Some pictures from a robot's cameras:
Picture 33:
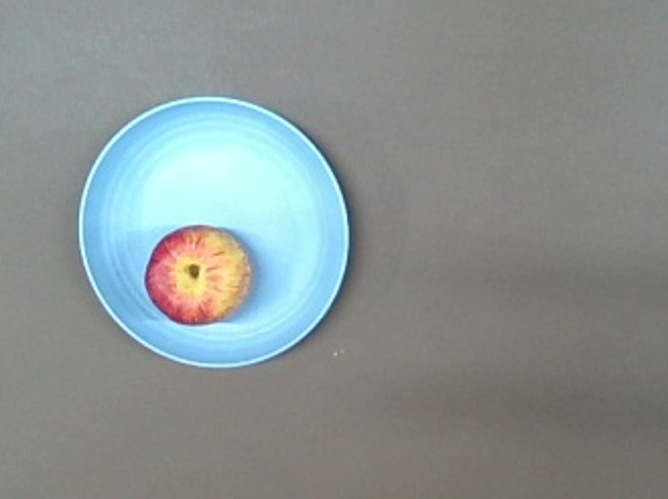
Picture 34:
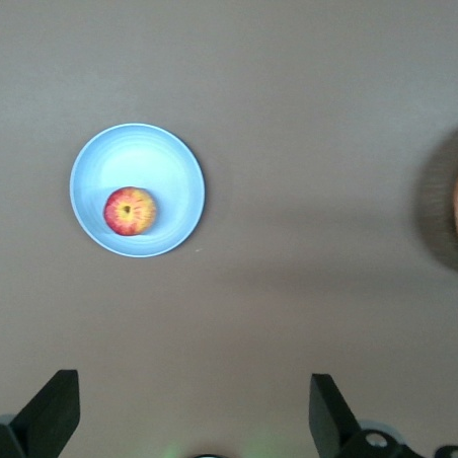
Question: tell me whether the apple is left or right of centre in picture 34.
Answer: Left.

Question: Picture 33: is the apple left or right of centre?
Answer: Left.

